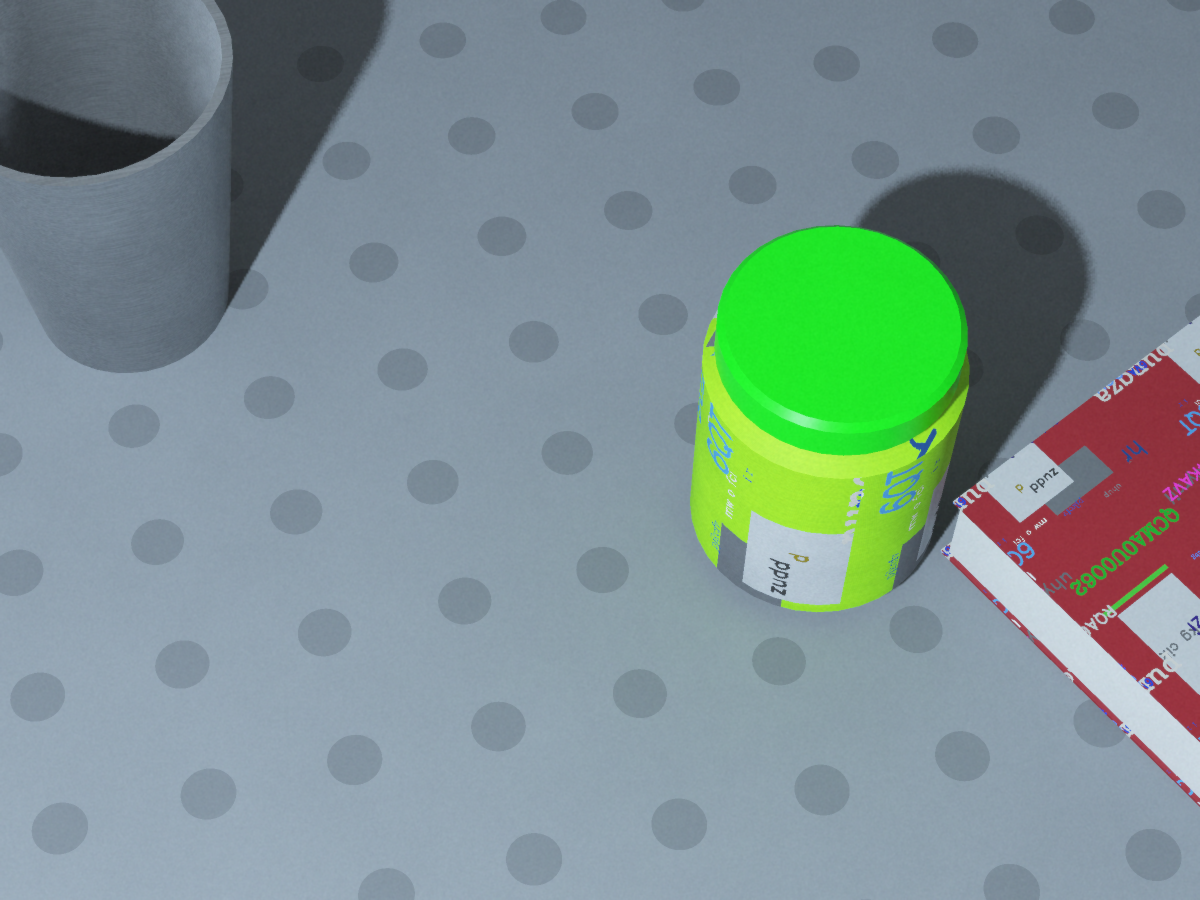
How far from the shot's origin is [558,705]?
2.442 feet

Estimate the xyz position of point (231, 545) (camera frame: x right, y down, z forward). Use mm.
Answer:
(-109, 28, 770)

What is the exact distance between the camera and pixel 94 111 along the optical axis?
0.789 metres

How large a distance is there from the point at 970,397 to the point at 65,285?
0.274 metres

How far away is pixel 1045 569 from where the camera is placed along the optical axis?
0.736 metres

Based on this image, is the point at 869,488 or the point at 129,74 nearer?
the point at 869,488

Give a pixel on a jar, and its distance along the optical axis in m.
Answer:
(827,417), 0.677 m

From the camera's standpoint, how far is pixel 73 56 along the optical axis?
771mm

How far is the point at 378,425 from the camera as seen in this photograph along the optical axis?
79.2cm

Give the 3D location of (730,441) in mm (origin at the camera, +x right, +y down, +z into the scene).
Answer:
(35, -2, 702)

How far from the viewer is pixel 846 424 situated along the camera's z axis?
0.676 m

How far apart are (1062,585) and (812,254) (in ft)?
0.394

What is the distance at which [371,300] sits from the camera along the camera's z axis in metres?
0.816

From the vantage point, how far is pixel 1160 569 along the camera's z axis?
2.417 ft

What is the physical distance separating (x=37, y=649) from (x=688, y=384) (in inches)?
8.29

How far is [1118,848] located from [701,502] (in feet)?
0.496

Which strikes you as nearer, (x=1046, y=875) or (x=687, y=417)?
(x=1046, y=875)
